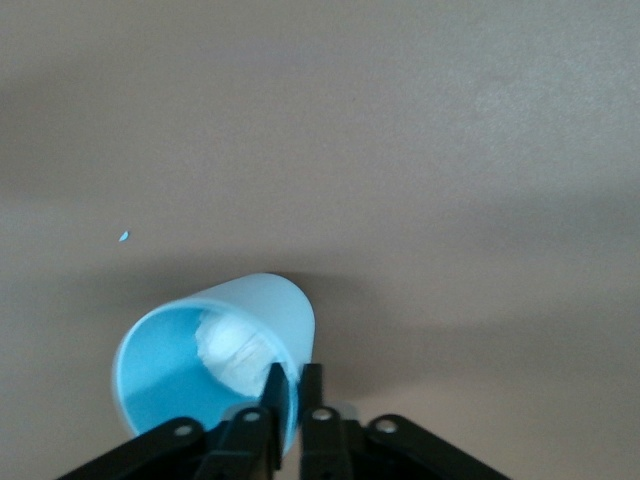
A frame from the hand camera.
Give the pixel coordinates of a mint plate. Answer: Can't see any mint plate.
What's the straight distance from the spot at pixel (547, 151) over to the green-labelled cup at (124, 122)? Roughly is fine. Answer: No green-labelled cup in this image.
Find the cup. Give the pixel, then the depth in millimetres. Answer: (215, 365), 202 mm
